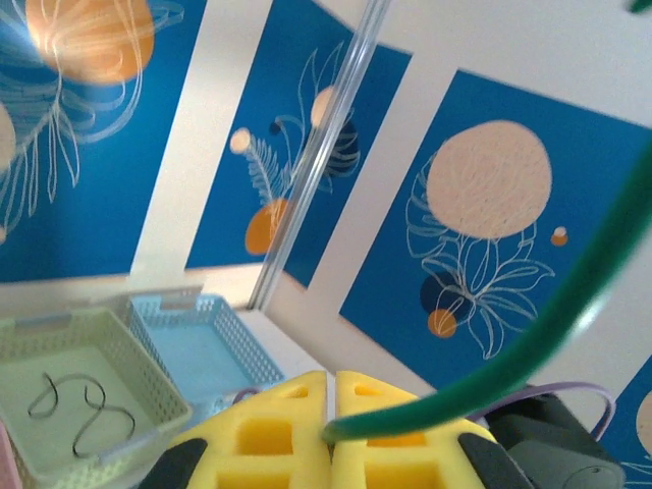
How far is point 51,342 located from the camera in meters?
0.68

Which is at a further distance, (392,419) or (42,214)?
(42,214)

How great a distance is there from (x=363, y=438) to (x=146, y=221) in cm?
77.4

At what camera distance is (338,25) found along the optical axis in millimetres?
871

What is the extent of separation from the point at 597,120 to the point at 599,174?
0.09m

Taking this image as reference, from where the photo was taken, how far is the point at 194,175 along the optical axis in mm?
782

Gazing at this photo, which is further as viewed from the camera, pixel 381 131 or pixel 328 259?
pixel 328 259

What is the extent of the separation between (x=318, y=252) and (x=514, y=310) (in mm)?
479

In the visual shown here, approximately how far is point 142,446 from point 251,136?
592mm

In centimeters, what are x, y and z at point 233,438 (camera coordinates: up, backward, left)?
(-3.1, -6.4, 1.5)

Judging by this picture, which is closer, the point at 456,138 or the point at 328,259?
the point at 456,138

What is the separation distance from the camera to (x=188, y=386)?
29.56 inches

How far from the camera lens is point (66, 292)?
2.306 feet

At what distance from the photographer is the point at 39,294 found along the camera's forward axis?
667 mm

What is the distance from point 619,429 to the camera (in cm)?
67.4

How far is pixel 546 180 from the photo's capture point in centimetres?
73.4

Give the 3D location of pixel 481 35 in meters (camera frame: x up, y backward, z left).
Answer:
(0.419, -0.797, -0.311)

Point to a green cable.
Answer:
(530, 346)
